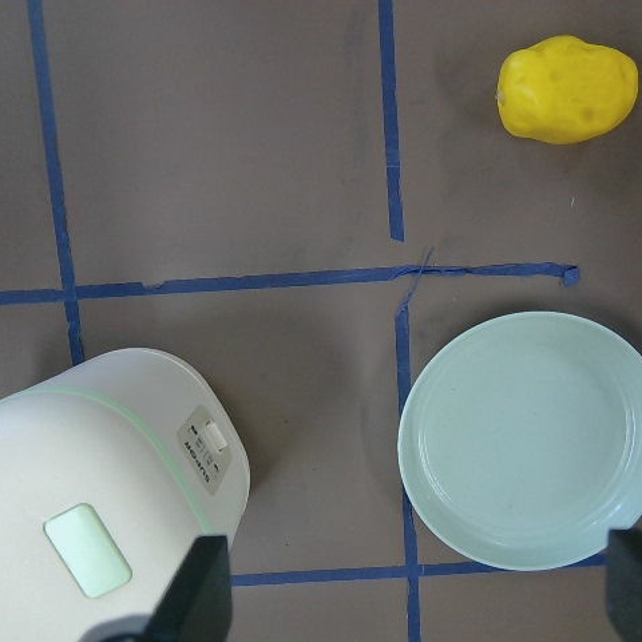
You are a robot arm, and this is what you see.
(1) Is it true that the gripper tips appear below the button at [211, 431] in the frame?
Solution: Yes
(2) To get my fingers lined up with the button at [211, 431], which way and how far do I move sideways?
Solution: Left by 114 millimetres
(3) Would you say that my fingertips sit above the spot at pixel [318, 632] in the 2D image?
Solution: Yes
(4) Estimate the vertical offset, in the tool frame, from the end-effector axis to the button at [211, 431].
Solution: Down by 35 millimetres
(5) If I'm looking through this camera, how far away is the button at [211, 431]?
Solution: 399 millimetres
